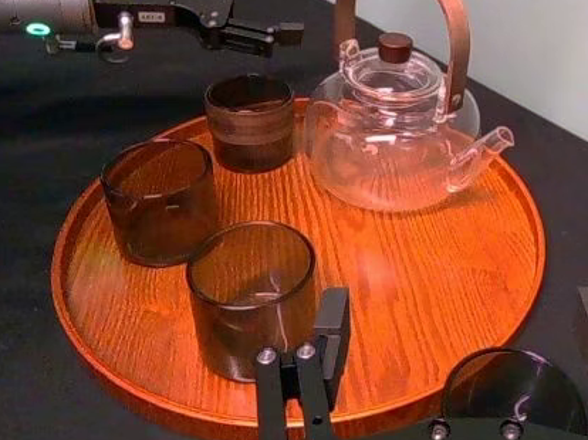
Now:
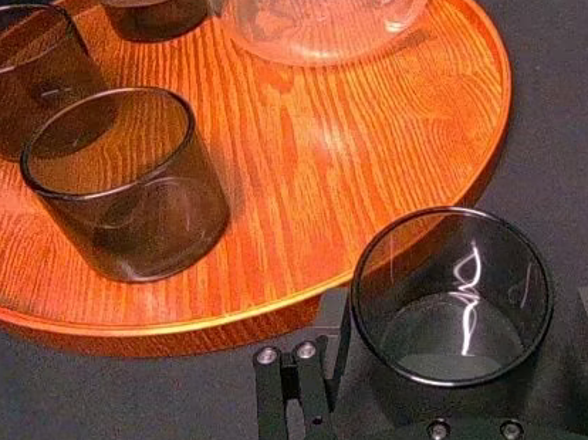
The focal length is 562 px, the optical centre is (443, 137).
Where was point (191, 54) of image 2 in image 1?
[279, 187]
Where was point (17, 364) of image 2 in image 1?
out of view
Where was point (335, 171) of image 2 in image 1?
[401, 303]
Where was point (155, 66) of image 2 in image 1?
[250, 193]
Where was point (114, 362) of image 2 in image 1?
out of view
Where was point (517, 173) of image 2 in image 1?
[548, 323]
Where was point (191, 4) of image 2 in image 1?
[284, 146]
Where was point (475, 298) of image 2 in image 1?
hidden
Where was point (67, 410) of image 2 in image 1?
out of view
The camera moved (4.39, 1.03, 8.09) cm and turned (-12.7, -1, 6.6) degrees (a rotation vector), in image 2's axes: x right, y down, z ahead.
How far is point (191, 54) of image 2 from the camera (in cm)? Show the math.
Same point in image 1: (279, 187)
Lens distortion: small
Without the rotation = (279, 187) rotated by (12.7, 1, -6.6) degrees = (289, 80)
Shift in x = 289 - 191 = 98 px
Pixels from centre = 289 - 443 = -154 px
Depth = (focal length × move right - pixels from centre × move ahead) / shift = (562 × 4.39 - (-154) × 8.09) / 98 = (2467.18 - (-1245.86)) / 98 = 3713.04 / 98 = 37.9 cm
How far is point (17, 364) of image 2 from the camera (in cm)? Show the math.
Same point in image 1: out of view, so can't triangulate
Depth ≈ 22.2 cm
